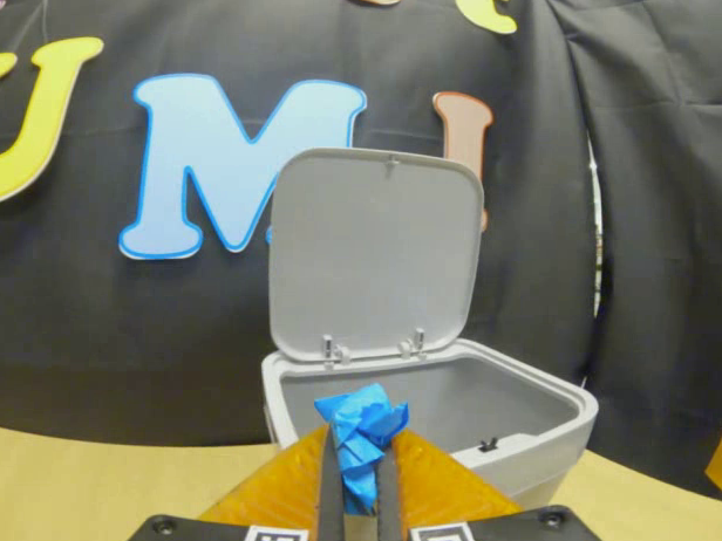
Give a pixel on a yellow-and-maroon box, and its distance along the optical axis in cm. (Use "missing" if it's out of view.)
missing
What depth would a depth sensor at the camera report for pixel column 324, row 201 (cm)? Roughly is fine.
32 cm.
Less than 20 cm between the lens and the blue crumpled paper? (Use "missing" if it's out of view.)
Yep.
